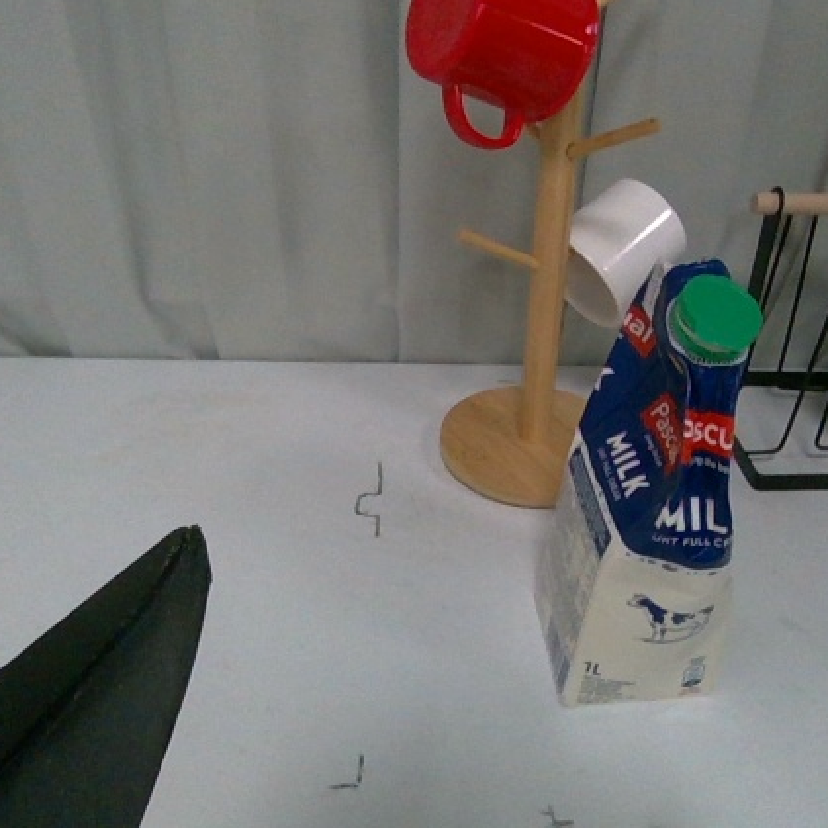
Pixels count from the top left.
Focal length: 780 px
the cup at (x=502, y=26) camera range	348 mm
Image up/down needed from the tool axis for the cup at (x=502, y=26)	Up
